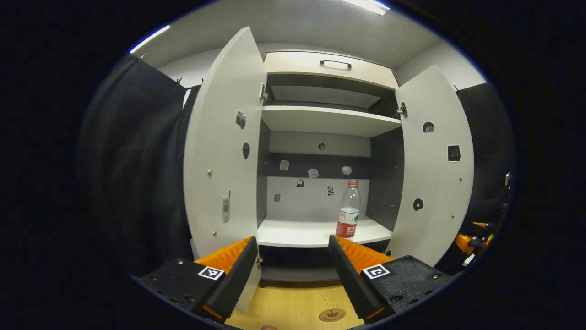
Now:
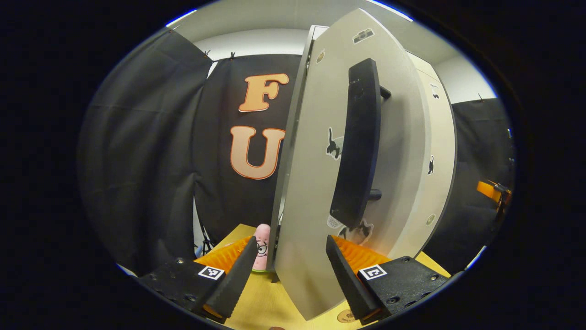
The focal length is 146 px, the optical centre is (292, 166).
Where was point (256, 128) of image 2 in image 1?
hidden
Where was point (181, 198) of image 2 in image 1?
[177, 223]
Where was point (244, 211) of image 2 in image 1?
hidden
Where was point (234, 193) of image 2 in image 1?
hidden
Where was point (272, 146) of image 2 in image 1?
hidden
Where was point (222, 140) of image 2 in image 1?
hidden
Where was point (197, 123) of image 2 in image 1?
[180, 155]
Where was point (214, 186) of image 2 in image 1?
hidden
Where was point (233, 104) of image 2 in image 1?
hidden
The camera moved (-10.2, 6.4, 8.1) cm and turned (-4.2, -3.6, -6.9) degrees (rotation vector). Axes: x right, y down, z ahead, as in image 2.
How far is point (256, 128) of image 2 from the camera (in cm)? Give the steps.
Same point in image 1: hidden, so can't triangulate
Depth ~ 69.6 cm
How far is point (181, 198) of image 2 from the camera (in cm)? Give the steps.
Same point in image 1: (177, 223)
Lens distortion: too large to triangulate
Depth ~ 57.4 cm
